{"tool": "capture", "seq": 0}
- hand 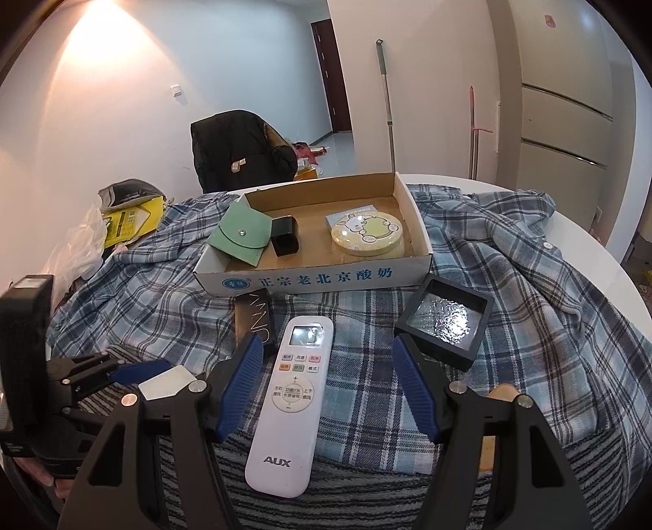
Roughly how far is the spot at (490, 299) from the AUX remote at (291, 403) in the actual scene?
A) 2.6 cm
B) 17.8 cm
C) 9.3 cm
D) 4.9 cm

B)

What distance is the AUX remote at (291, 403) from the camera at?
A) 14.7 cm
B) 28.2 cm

A)

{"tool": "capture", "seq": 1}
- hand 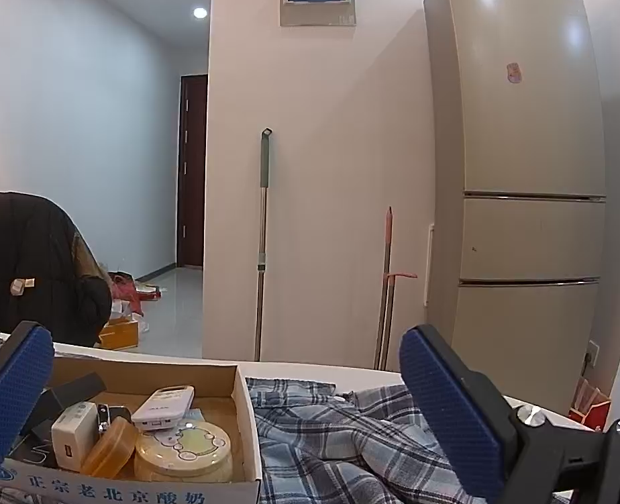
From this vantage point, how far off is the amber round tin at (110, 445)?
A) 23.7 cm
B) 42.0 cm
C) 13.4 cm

A)

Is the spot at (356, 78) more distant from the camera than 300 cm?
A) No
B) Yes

A)

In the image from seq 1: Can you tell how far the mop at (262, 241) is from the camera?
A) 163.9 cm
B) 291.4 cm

A)

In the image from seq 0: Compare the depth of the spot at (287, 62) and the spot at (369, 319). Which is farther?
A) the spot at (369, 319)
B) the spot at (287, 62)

B)

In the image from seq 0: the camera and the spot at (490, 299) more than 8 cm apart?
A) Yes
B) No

A)

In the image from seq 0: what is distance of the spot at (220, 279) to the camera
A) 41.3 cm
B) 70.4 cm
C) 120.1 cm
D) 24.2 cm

D)

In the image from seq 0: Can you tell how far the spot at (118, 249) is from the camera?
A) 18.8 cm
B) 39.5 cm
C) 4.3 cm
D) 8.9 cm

B)

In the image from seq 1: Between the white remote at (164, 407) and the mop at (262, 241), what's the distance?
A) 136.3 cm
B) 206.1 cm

A)

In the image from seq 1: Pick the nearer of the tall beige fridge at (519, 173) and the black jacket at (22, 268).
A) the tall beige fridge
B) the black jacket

A)

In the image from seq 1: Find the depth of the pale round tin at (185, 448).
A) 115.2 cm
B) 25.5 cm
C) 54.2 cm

B)

